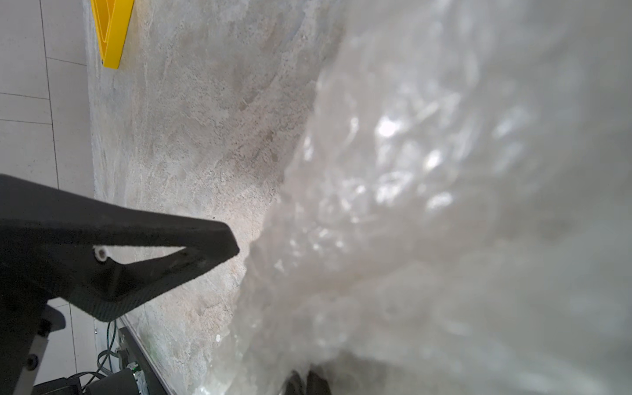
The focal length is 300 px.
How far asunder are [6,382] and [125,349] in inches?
15.87

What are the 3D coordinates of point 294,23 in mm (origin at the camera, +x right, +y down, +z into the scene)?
(-13, -90, 171)

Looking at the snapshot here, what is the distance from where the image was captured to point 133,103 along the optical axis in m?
0.348

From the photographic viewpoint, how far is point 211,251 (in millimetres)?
128

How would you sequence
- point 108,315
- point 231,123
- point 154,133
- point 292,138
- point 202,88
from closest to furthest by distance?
point 108,315, point 292,138, point 231,123, point 202,88, point 154,133

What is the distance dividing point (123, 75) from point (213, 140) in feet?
0.740

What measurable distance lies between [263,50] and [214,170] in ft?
0.316

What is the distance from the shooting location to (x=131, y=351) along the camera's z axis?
0.410m

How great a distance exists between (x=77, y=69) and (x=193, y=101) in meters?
0.442

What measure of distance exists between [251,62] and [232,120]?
40 mm

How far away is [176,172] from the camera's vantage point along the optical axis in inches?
11.29

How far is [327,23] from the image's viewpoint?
0.509ft

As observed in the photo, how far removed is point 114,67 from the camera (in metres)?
0.373

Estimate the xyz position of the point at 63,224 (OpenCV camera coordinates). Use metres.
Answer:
(-0.088, 0.009, 0.100)

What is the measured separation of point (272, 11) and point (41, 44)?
0.546 meters

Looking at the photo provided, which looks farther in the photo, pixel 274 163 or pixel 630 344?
pixel 274 163

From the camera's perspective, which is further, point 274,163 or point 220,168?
point 220,168

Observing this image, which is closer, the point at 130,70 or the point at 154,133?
the point at 154,133

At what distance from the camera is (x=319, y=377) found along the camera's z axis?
87 millimetres

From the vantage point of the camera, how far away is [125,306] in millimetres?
137

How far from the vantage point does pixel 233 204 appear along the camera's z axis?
22.5 cm

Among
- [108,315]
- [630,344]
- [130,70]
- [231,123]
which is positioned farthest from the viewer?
[130,70]

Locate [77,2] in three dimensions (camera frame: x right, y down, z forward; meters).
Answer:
(-0.407, -0.309, 0.508)
